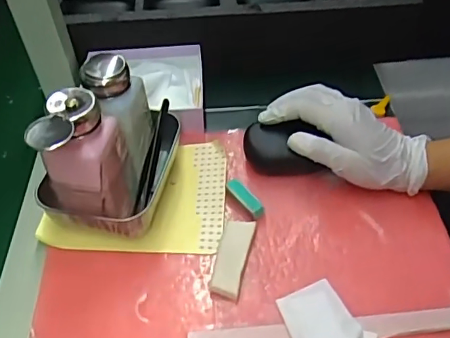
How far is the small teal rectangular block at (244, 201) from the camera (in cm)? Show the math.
Edges: (228, 180), (262, 215)
True span ~ 4.4 cm
Span in pixels = sqrt((262 - 228)**2 + (215 - 180)**2) = 49 px
Focal length ~ 500 px
Depth = focal length * true span / span in pixels = 500 * 4.4 / 49 = 44.9 cm
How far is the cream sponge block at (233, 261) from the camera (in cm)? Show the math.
Edges: (242, 221), (221, 296)
True span ~ 6.5 cm
Span in pixels = sqrt((242 - 221)**2 + (296 - 221)**2) = 78 px
Depth = focal length * true span / span in pixels = 500 * 6.5 / 78 = 41.7 cm
